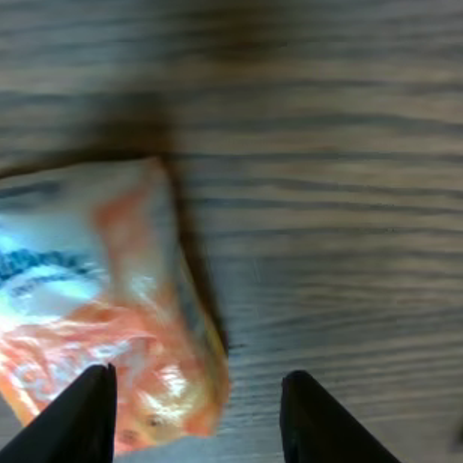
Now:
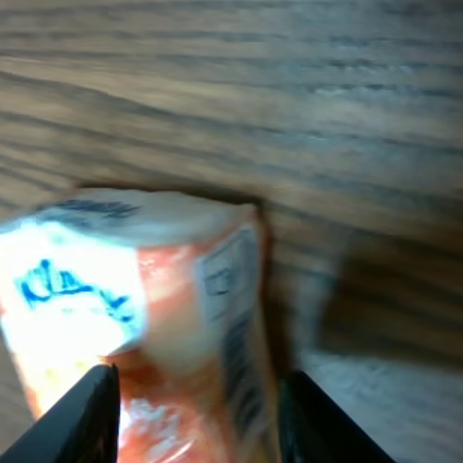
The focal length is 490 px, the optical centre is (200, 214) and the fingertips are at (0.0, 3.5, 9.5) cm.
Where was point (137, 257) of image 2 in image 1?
[89, 215]
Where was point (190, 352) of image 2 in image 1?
[148, 280]
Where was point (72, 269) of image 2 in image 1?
[20, 248]
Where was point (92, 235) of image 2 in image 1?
[35, 211]
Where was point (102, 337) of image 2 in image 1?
[62, 298]
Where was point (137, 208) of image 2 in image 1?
[61, 181]
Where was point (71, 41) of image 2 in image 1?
out of view
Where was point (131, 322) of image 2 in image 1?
[91, 272]
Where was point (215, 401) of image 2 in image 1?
[175, 314]
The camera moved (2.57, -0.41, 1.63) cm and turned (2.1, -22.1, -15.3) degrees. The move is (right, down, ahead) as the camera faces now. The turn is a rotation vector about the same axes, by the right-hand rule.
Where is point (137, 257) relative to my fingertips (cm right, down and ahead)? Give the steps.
Same point in image 1: (89, 215)
Lens distortion: small
Corrected for the turn = (89, 215) rotated by (-2.1, 22.1, 15.3) degrees = (280, 229)
Disparity in x = 280 - 137 = 143 px
Pixels from centre = 280 - 200 = 80 px
Depth = (focal length * move right - pixels from centre * move ahead) / disparity = (490 * 2.57 - 80 * 1.63) / 143 = (1259.3 - 130.4) / 143 = 1128.9 / 143 = 7.9 cm
Right of the camera = (x - centre x) * depth / focal length = (137 - 200) * 7.9 / 490 = -1.0 cm
Down from the camera = (y - centre y) * depth / focal length = (257 - 214) * 7.9 / 490 = 0.7 cm
Offset = (right, down, depth) - fingertips = (-1.0, 0.7, 7.9) - (0.0, 3.5, 9.5) = (-1.0, -2.8, -1.6) cm
Would closing now pinch that exact spot? no
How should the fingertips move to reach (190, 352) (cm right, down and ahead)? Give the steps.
Same point in image 1: (148, 280)
Lens distortion: small
Corrected for the turn = (148, 280) rotated by (-2.1, 22.1, 15.3) degrees = (320, 310)
Disparity in x = 320 - 190 = 130 px
Pixels from centre = 320 - 200 = 120 px
Depth = (focal length * move right - pixels from centre * move ahead) / disparity = (490 * 2.57 - 120 * 1.63) / 130 = (1259.3 - 195.6) / 130 = 1063.7 / 130 = 8.2 cm
Right of the camera = (x - centre x) * depth / focal length = (190 - 200) * 8.2 / 490 = -0.2 cm
Down from the camera = (y - centre y) * depth / focal length = (352 - 214) * 8.2 / 490 = 2.3 cm
Offset = (right, down, depth) - fingertips = (-0.2, 2.3, 8.2) - (0.0, 3.5, 9.5) = (-0.2, -1.2, -1.3) cm
Would closing now pinch that exact spot? maybe
